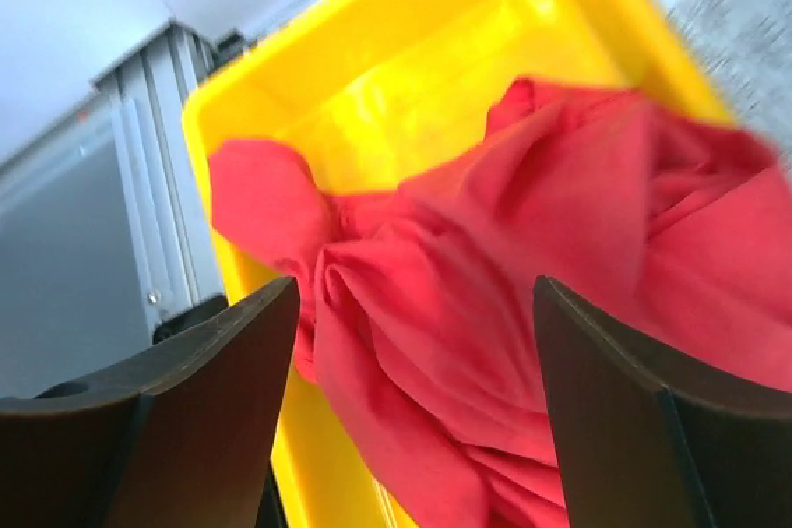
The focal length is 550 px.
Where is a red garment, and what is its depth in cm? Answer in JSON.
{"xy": [665, 215], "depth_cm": 19.9}
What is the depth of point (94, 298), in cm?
42.0
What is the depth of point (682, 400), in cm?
6.6
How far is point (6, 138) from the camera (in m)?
0.48
